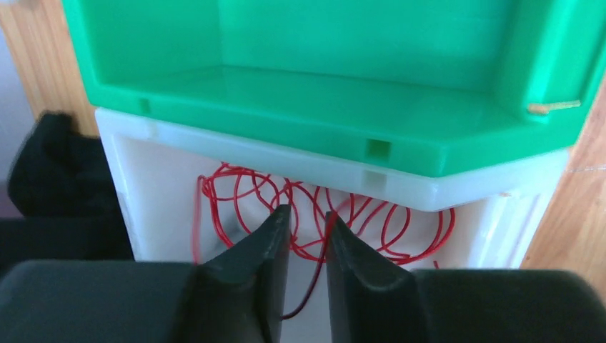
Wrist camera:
how much distance between gripper fingers and the green plastic bin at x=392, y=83
I need it in centimetres.
My estimate: 7.2 cm.
Is the black cloth at x=61, y=192 left or right of the robot hand?
Left, no doubt.
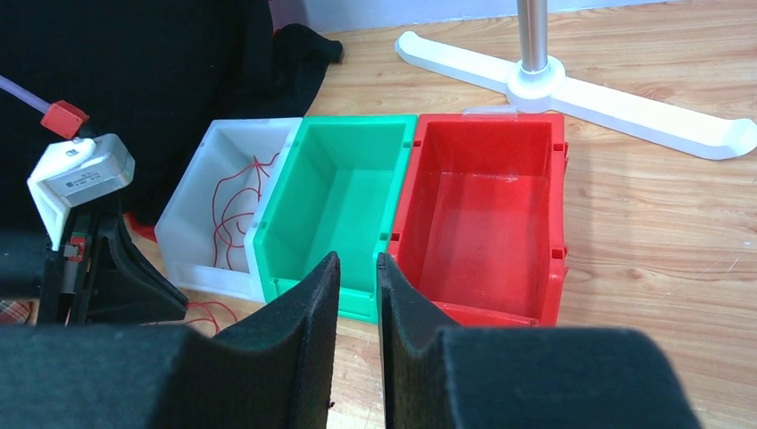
how much distance between gripper fingers and the black cloth at x=164, y=66
I need it in centimetres.
My estimate: 37.2 cm.
Is the green plastic bin at x=335, y=197 left or right of the robot hand?
Left, no doubt.
